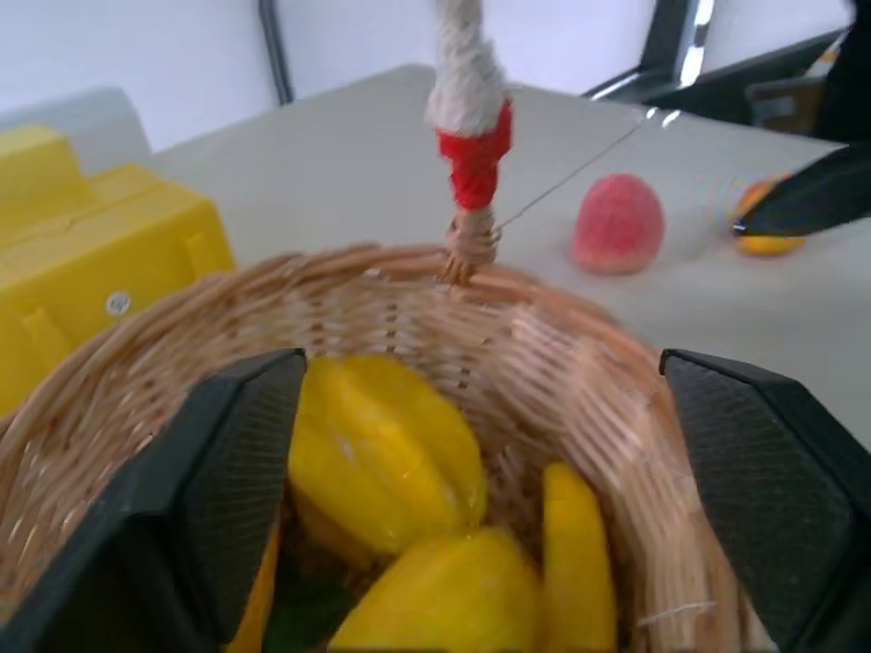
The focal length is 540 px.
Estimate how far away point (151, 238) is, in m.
0.295
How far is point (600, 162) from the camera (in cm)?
51.0
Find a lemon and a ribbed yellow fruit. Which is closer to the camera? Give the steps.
Lemon: at (436, 599), depth ~ 15.0 cm
Ribbed yellow fruit: at (389, 456), depth ~ 18.6 cm
Depths: 15.0 < 18.6
Closer: lemon
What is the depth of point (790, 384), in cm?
7.6
